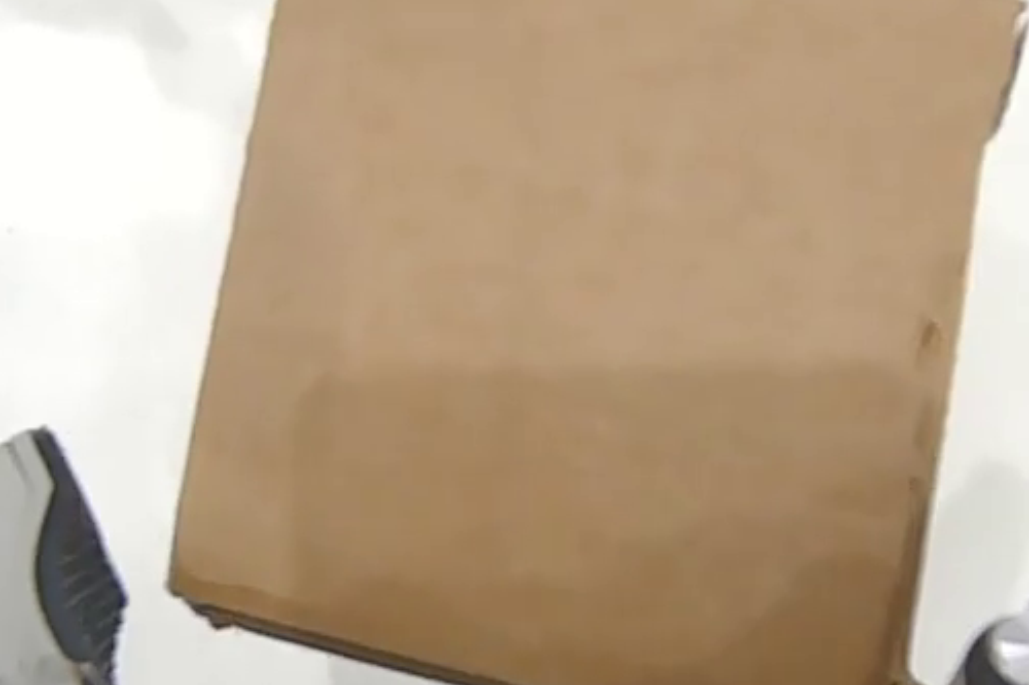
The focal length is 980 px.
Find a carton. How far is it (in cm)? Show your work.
Pixel: (591, 350)
Edges: (222, 281), (950, 395)
Size in the image = √((950 - 222)² + (395 - 281)²) = 737 px
Actual size ≈ 7.6 cm
Depth = focal length · actual size / size in the image = 980 · 7.6 / 737 = 10.1 cm
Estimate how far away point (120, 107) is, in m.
0.20
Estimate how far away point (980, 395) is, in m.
0.17
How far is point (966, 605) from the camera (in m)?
0.17
